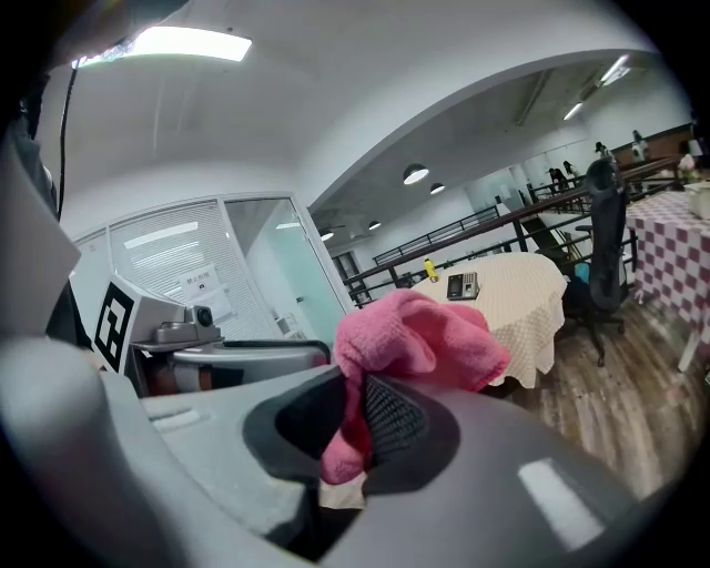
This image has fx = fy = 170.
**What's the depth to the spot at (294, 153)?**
2.19m

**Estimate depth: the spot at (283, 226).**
2.34m

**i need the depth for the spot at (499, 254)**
1.08m

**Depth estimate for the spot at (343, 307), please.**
2.36m

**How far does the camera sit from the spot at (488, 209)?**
5.26m

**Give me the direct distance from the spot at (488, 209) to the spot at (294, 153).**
6.97m

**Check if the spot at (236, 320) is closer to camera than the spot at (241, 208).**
yes

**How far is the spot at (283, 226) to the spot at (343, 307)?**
1.52m

